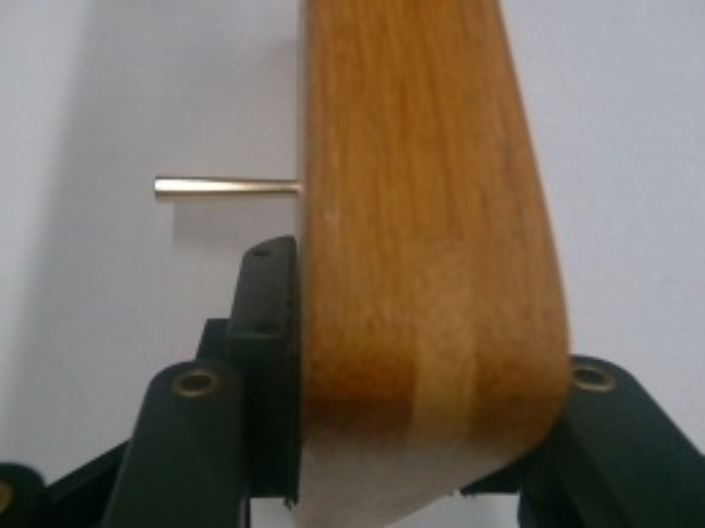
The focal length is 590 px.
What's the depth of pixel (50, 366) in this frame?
15 cm

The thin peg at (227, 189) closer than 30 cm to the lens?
yes

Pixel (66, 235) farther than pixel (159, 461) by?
11 cm

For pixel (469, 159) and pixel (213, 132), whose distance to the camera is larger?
pixel (213, 132)

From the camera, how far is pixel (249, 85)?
20 cm

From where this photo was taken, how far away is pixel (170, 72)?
20 cm

